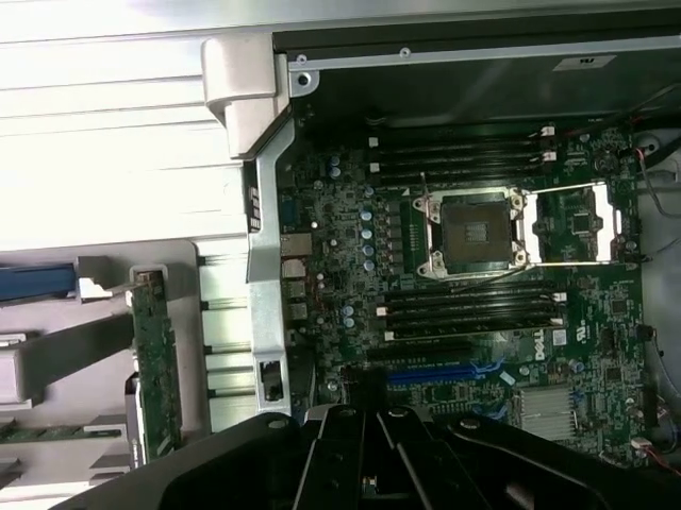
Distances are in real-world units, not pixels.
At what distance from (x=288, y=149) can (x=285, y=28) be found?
0.654 ft

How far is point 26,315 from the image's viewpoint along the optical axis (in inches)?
14.32

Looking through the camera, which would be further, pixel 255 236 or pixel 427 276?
pixel 427 276

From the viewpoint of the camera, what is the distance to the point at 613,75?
0.27 meters

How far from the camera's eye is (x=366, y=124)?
0.33 metres

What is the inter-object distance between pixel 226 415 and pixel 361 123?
27.8 cm

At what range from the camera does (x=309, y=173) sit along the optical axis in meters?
0.35

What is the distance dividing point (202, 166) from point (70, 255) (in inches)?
5.47

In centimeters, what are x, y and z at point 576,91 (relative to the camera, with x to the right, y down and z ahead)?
(16.7, -11.9, 29.3)

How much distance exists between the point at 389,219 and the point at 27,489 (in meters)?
0.40

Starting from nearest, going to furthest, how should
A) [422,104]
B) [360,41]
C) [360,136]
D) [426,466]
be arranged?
[426,466], [360,41], [422,104], [360,136]

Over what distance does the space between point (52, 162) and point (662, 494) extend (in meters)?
0.45

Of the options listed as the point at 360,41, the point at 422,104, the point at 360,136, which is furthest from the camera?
the point at 360,136

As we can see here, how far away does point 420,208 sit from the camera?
1.152 ft

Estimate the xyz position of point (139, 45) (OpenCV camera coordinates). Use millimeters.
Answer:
(-174, -188, 361)

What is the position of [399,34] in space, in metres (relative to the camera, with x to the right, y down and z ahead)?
(0.029, -0.109, 0.200)

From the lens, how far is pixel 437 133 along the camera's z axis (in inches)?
13.70

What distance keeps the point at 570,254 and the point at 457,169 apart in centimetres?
12.2

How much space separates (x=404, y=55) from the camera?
0.20 metres

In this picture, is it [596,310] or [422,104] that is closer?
[422,104]

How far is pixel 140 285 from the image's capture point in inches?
11.68

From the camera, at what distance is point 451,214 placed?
0.35 metres

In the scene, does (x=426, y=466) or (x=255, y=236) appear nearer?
(x=426, y=466)
